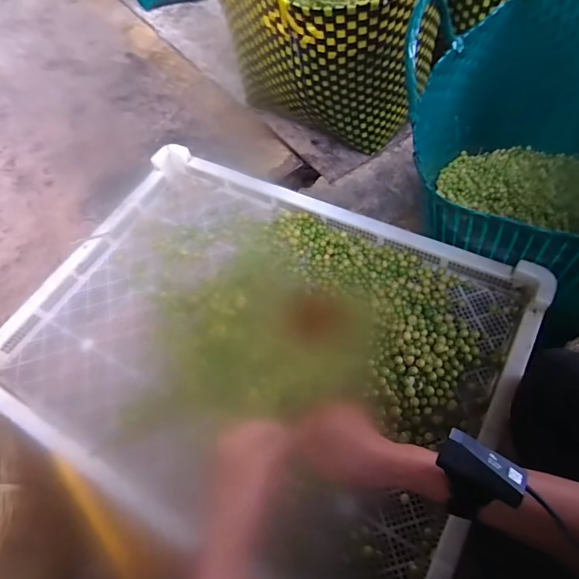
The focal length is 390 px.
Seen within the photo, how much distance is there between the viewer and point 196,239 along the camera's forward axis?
29.92 inches

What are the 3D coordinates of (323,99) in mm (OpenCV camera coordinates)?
(87, -468, 979)

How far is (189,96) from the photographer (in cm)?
140.5

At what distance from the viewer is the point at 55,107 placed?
4.770 ft

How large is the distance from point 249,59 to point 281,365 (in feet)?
2.821

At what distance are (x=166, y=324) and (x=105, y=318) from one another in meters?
0.130

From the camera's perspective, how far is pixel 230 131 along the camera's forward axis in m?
1.269

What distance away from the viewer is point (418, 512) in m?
0.435

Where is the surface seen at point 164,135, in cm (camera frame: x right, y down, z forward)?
(-38.1, -47.1, 123.8)

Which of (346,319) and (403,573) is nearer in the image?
(403,573)

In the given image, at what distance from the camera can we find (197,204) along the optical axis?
0.801m

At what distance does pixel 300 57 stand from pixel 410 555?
0.961 m

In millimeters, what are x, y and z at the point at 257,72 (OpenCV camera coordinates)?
(-81, -576, 1068)

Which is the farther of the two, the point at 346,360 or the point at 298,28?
the point at 298,28

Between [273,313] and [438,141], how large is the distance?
0.541 m

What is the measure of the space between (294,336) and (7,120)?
1.527 meters

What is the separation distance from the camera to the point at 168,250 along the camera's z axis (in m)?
0.761

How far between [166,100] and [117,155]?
28.3 cm

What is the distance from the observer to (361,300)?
0.622 metres

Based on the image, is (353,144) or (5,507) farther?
(353,144)

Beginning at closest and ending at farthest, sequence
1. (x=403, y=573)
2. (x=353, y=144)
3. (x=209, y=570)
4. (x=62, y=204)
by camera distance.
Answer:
1. (x=209, y=570)
2. (x=403, y=573)
3. (x=353, y=144)
4. (x=62, y=204)

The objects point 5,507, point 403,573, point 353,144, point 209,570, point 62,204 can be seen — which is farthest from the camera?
point 62,204

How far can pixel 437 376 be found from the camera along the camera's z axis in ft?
1.789
